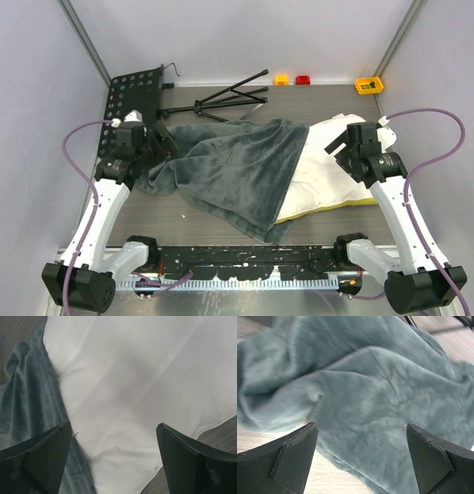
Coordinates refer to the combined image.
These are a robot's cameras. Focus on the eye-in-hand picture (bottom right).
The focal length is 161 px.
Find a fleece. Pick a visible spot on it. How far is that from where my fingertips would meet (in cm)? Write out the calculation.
Where the fingertips would meet: pixel (361, 425), depth ≈ 14.9 cm
Fleece: pixel (366, 386), depth ≈ 33.2 cm
Forward = object depth - fingertip depth = 33.2 - 14.9 = 18.3 cm
Right of the fingertips ≈ 0.8 cm
Down from the fingertips ≈ -5.8 cm
Distance = √(forward² + right² + down²) = √(18.3² + 0.8² + (-5.8)²) = 19.2 cm
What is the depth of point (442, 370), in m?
0.381
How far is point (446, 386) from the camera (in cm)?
37.0
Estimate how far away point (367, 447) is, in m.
0.345
